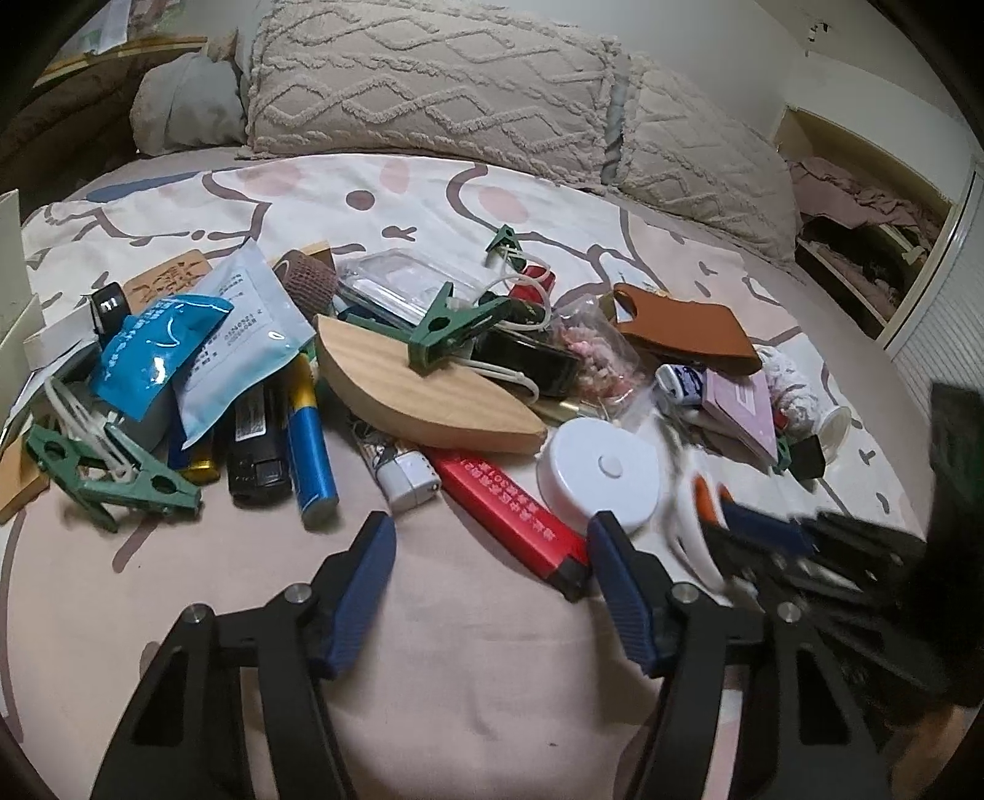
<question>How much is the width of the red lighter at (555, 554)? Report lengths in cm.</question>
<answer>It measures about 1.9 cm.</answer>
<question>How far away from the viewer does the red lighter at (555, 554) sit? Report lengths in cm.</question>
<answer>It's about 11.7 cm away.</answer>
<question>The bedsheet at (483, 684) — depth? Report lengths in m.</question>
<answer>The depth is 0.092 m.</answer>
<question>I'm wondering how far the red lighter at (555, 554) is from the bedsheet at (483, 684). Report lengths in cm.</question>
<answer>Close to 4.8 cm.</answer>
